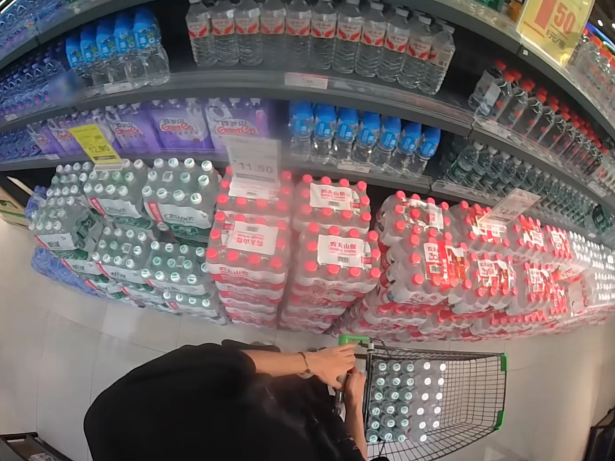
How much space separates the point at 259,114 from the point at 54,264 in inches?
53.43

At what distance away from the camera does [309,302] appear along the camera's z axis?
3.327ft

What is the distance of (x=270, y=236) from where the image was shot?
2.517 feet

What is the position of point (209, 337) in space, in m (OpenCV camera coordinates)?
(-0.556, 0.618, 1.426)

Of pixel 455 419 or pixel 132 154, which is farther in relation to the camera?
pixel 455 419

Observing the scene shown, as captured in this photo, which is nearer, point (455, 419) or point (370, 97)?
point (370, 97)

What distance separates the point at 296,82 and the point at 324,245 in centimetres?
43.7

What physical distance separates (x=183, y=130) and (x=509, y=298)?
122.6cm

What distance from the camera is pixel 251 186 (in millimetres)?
807

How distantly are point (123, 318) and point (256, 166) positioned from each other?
136.7 cm

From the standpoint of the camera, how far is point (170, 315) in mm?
1406

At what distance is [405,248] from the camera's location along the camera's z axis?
31.16 inches

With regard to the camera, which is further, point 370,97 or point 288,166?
point 288,166

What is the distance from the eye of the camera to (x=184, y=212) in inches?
31.97

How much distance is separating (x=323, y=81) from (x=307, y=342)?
123.7 centimetres

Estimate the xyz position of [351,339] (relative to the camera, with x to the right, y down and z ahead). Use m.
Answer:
(0.127, 0.296, 0.710)

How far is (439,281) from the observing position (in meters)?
0.70

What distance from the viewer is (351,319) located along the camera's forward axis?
3.660ft

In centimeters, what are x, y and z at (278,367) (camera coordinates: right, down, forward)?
(-5.4, 28.0, 51.2)

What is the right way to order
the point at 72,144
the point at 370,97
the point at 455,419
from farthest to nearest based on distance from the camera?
the point at 455,419 > the point at 72,144 > the point at 370,97

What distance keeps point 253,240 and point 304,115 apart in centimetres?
37.8

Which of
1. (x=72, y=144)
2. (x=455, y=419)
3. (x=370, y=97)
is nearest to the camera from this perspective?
(x=370, y=97)

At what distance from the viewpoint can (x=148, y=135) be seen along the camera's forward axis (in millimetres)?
758
